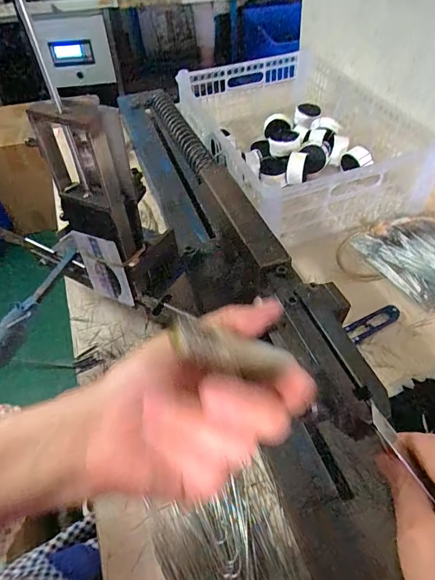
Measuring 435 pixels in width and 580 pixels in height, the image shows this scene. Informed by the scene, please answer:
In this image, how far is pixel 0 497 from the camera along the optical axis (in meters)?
0.23

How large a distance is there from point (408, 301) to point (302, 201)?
7.18 inches

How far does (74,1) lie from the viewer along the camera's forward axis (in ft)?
4.43

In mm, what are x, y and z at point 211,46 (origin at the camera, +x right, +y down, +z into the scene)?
(-30, -1223, 1975)

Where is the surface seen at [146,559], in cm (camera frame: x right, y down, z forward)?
(-6.0, 22.7, 33.6)

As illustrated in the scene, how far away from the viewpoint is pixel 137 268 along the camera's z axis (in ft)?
1.28

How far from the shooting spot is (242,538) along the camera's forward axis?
0.32 m

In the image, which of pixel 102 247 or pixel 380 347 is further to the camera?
pixel 380 347

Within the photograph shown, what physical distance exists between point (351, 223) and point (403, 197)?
83 millimetres

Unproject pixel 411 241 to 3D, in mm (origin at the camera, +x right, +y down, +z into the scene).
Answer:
(260, -65, 529)

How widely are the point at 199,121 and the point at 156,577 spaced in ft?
2.30

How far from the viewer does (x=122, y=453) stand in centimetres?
19.9

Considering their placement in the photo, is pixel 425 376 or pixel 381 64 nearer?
pixel 425 376

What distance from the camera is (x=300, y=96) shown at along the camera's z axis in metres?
0.74

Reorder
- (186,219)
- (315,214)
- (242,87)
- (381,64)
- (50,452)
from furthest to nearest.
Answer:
(242,87), (381,64), (186,219), (315,214), (50,452)

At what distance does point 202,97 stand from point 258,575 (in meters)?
0.72

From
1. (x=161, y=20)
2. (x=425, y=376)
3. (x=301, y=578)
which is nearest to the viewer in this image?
(x=301, y=578)

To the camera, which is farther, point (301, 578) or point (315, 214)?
point (315, 214)

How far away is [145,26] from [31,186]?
1.25m

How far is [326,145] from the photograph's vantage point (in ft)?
2.09

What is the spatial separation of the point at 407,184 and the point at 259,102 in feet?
1.12

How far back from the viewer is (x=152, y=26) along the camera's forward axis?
7.495ft

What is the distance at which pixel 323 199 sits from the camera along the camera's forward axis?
51.9 cm
